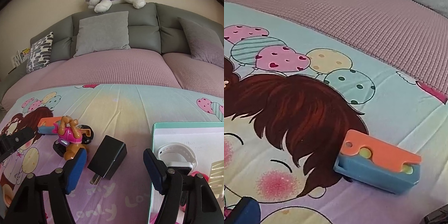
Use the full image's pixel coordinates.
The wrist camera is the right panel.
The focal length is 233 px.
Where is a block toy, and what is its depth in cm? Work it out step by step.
Pixel: (377, 166)
Edges: (340, 149), (418, 180)
Apparent span = √((418 − 340)² + (180 − 149)²) = 84 px
Real span ≈ 6.8 cm
Depth = focal length × real span ÷ apparent span = 233 × 6.8 ÷ 84 = 18.9 cm
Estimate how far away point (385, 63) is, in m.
0.320
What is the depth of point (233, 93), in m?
0.195
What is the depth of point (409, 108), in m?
0.261
